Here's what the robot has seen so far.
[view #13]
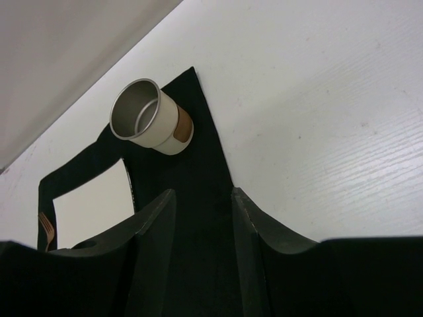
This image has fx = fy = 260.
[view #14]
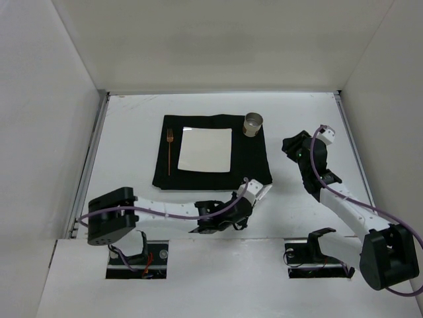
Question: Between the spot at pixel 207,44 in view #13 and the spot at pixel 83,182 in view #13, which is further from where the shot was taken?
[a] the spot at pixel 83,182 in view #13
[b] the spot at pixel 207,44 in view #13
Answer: [a]

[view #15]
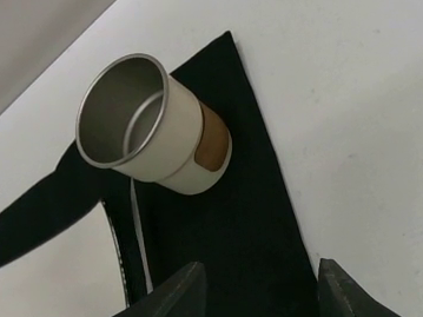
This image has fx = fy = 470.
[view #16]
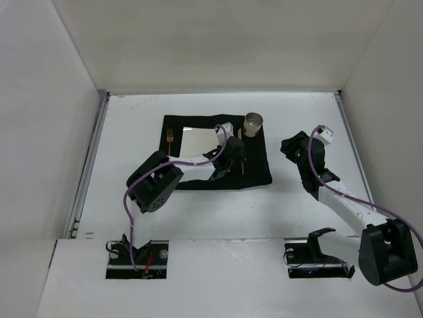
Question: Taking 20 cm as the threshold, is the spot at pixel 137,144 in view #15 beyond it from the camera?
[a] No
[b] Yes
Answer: [b]

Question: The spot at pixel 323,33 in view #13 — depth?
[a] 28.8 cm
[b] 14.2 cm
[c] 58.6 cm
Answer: [a]

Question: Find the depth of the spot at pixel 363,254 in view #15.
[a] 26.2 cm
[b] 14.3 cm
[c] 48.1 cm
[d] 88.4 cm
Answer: [a]

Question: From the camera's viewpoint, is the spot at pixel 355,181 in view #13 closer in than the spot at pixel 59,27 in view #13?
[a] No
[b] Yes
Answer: [b]

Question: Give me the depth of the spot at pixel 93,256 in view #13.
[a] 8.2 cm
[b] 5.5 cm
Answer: [b]

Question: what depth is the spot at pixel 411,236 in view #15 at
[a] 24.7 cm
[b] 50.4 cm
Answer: [a]

